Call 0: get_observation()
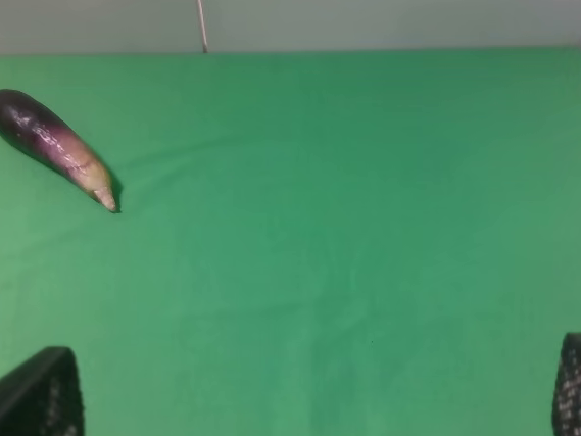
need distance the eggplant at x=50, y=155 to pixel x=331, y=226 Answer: 24.3 cm.
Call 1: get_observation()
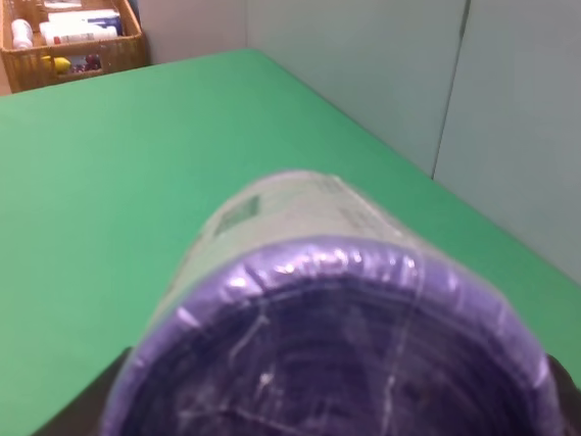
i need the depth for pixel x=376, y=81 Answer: 66.8 cm.
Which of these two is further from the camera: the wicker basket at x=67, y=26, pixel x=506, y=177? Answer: The wicker basket at x=67, y=26.
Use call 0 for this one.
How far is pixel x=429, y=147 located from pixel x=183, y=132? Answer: 23.1 cm.
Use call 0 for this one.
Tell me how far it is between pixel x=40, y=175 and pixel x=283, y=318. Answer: 26.6 cm.
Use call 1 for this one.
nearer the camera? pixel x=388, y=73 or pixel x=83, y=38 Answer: Pixel x=388, y=73.
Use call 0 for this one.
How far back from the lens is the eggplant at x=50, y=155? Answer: 52.0 cm.
